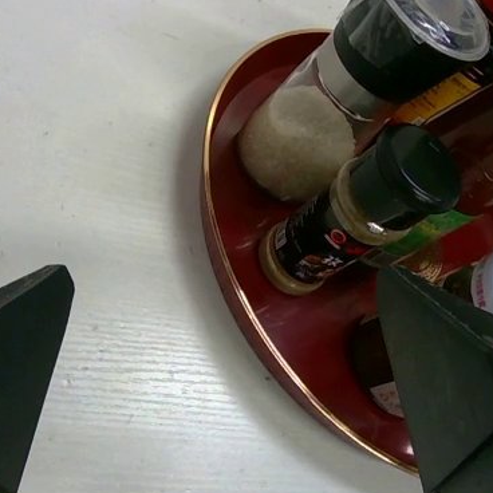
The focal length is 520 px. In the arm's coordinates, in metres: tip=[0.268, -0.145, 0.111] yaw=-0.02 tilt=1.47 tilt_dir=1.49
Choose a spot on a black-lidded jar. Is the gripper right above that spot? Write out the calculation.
Black-lidded jar: at (403, 181)
Going straight down, the gripper lands at: (118, 368)
Gap right in the image ≈ 0.069 m
Gap up in the image ≈ 0.050 m
Image right, in the arm's axes = (cos(yaw), sin(yaw)) = (cos(-0.02), sin(-0.02)) = (1.000, -0.020)
Image up, in the arm's axes = (-sin(yaw), cos(yaw)) = (0.020, 1.000)
Move = gap right × image right + gap up × image up = 0.069 × (1.000, -0.020) + 0.050 × (0.020, 1.000) = (0.070, 0.049) m
Target = tip + move = (0.268, -0.145) + (0.070, 0.049) = (0.338, -0.096) m
Distance to move = √(0.070² + 0.049²) = 0.085 m
Lined up (within 0.02 m)? 0.085 ≥ 0.02, so no
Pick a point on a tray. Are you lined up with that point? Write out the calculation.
Tray: at (296, 332)
Going straight down, the gripper lands at: (118, 368)
Gap right in the image ≈ 0.088 m
Gap up in the image ≈ 0.029 m
Image right, in the arm's axes = (cos(yaw), sin(yaw)) = (cos(-0.02), sin(-0.02)) = (1.000, -0.020)
Image up, in the arm's axes = (-sin(yaw), cos(yaw)) = (0.020, 1.000)
Move = gap right × image right + gap up × image up = 0.088 × (1.000, -0.020) + 0.029 × (0.020, 1.000) = (0.089, 0.027) m
Target = tip + move = (0.268, -0.145) + (0.089, 0.027) = (0.357, -0.118) m
Distance to move = √(0.089² + 0.027²) = 0.093 m
Lined up (within 0.02 m)? 0.093 ≥ 0.02, so no
